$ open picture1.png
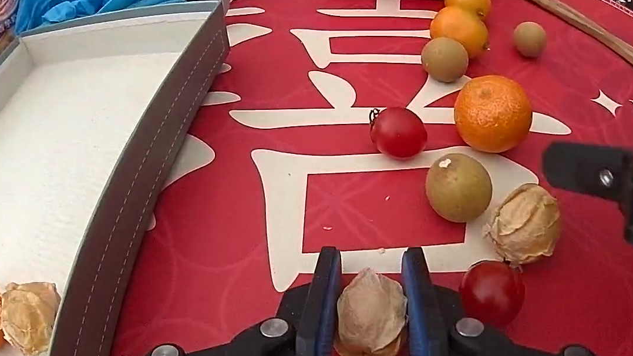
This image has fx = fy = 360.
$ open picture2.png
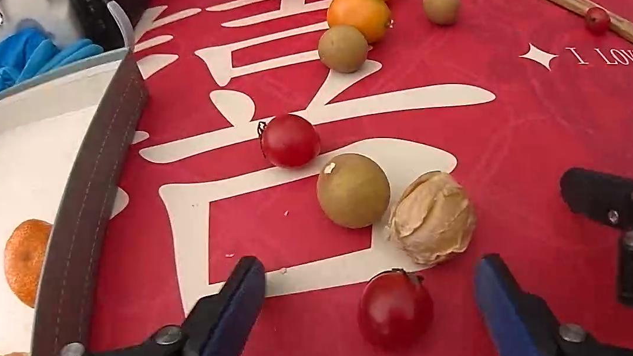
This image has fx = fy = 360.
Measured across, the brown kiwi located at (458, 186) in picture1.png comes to 2.5 centimeters.
